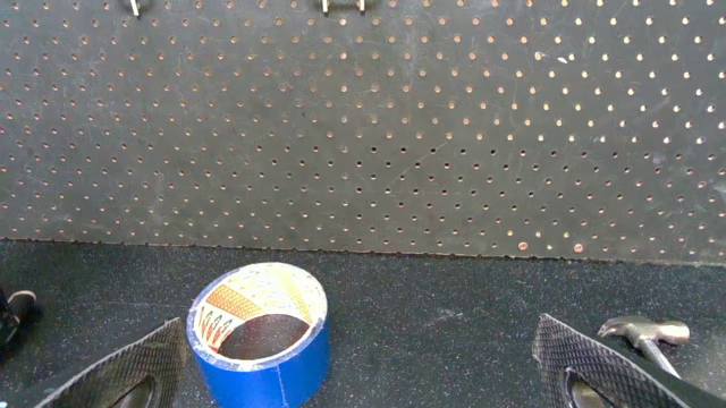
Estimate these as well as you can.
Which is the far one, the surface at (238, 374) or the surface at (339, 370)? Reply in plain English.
Checking the surface at (238, 374) against the surface at (339, 370), the farther from the camera turns out to be the surface at (339, 370).
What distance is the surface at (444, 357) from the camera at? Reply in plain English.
Along the camera's viewing axis, the surface at (444, 357) is 26.3 cm out.
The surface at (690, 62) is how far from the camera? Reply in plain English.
The z-distance from the camera to the surface at (690, 62) is 28.4 cm.
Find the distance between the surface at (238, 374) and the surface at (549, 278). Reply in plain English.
The distance separating the surface at (238, 374) and the surface at (549, 278) is roughly 27.1 cm.
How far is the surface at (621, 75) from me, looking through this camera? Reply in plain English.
The camera is separated from the surface at (621, 75) by 29.1 cm.
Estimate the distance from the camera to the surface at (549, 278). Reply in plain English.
The estimated depth of the surface at (549, 278) from the camera is 33.3 cm.
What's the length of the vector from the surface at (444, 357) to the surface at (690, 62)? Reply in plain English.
The vector from the surface at (444, 357) to the surface at (690, 62) has a length of 29.3 cm.
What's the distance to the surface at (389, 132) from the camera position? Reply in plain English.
From the look of it, the surface at (389, 132) is 32.2 cm from the camera.
